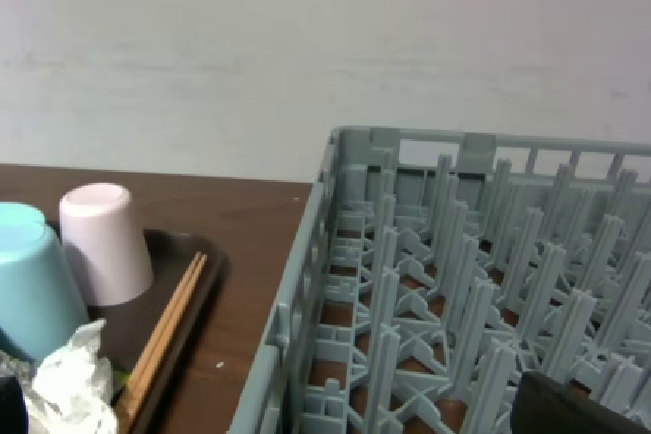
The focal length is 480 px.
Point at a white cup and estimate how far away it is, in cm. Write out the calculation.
Pixel: (101, 229)
Endpoints: (87, 184), (121, 303)
Size in the image = sqrt((121 - 87)^2 + (303 - 184)^2) = 124 px
Real size: about 10.0 cm
Depth = focal length * real size / size in the image = 480 * 10.0 / 124 = 38.7 cm
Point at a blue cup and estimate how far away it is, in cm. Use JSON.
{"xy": [27, 293], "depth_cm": 30.7}
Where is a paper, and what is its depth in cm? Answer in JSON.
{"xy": [68, 384], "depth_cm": 27.5}
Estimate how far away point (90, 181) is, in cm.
62.5
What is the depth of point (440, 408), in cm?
29.8
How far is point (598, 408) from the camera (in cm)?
7.8
